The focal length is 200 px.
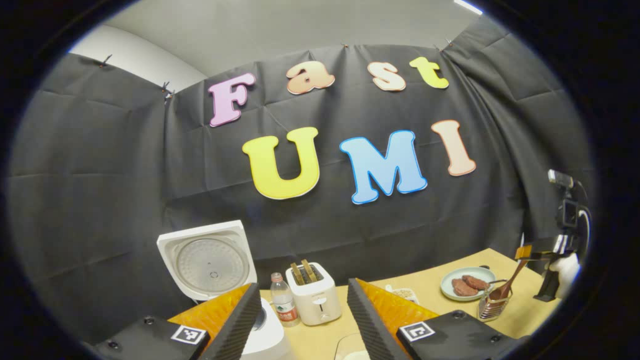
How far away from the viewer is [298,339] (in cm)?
42.6

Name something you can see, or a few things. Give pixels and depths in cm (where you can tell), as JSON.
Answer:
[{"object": "spoon", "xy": [504, 289]}, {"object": "water bottle", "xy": [283, 301]}, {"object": "white rice cooker", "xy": [267, 347]}, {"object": "toaster", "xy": [312, 294], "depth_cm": 50.6}]

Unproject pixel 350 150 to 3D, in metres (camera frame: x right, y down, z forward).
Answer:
(0.143, -0.155, 0.899)

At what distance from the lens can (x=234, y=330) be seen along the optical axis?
68 millimetres

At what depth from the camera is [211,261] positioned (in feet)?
1.53

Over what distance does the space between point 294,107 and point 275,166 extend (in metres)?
0.36

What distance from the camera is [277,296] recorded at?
520 mm

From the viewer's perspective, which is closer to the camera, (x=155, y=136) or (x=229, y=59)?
(x=155, y=136)

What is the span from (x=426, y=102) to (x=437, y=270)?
95.9 cm

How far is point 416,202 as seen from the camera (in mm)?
867

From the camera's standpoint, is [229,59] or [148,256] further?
[229,59]

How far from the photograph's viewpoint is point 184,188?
901mm

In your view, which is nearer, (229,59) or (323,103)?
(323,103)

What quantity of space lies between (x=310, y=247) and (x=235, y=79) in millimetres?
1165

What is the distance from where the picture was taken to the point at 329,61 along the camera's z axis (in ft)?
3.16

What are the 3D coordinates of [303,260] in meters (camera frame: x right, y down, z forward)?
(-0.054, 0.327, 0.651)

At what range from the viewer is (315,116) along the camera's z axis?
930 mm

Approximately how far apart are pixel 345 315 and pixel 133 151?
4.334 feet
